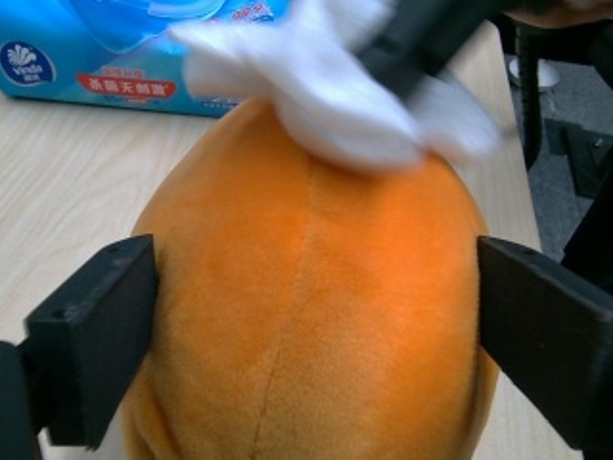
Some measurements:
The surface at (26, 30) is 0.053 metres above the tabletop.
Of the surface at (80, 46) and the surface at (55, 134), the surface at (80, 46) is higher.
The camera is 0.182 metres above the tabletop.
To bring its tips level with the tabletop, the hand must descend 0.087 metres.
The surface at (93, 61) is 0.039 metres above the tabletop.
